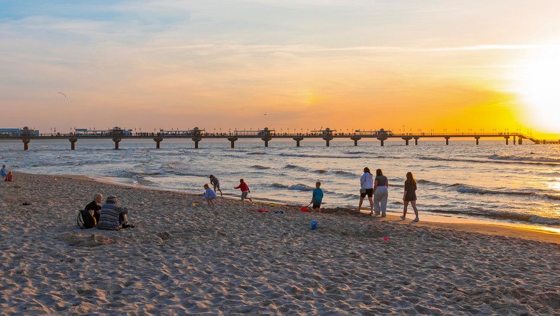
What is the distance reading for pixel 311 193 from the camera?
2371cm

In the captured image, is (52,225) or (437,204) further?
(437,204)

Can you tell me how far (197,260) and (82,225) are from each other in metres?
4.01

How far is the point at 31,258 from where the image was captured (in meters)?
7.57

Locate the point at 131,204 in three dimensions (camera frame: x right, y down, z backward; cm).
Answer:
(-494, 155, -1522)

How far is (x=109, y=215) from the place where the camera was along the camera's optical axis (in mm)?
10251

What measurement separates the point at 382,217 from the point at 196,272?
874 centimetres

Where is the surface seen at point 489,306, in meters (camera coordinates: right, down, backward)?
(2.78, 1.97, -6.02)

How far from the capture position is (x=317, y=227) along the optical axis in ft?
38.3

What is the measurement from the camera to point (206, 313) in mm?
5449

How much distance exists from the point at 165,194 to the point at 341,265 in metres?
12.7

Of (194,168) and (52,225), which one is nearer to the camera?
(52,225)

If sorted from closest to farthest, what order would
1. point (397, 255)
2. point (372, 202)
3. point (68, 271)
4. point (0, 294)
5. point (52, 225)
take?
point (0, 294), point (68, 271), point (397, 255), point (52, 225), point (372, 202)

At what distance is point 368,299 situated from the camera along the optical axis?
6.13 m

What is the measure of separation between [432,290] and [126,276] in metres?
4.53

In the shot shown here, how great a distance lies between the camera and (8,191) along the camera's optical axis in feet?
57.3

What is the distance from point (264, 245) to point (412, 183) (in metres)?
7.01

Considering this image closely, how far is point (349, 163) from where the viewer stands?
2193 inches

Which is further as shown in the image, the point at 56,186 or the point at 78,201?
the point at 56,186

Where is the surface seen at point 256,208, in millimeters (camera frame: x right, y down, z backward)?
(-805, 1698, -15437)

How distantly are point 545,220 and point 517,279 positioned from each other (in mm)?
9250

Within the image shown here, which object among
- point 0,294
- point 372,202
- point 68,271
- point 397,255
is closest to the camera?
point 0,294

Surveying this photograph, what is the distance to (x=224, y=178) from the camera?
3362cm
